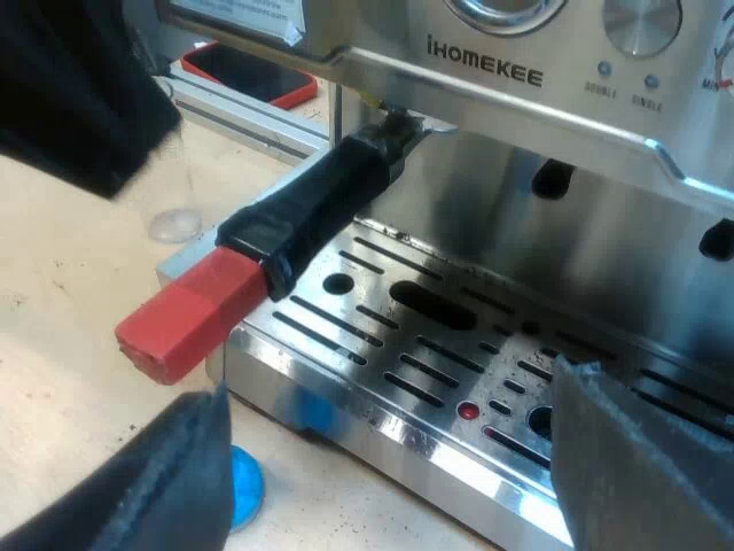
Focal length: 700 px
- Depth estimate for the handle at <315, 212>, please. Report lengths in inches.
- 9.9 inches.
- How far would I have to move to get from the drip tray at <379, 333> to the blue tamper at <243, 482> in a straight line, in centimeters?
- 10.7 centimeters.
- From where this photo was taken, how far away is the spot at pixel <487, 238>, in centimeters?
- 41.2 centimeters.
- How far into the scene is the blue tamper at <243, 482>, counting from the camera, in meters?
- 0.371 meters.
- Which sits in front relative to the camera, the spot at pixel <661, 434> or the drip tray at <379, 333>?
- The spot at pixel <661, 434>.
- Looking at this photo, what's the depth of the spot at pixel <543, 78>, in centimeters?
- 20.5 centimeters.
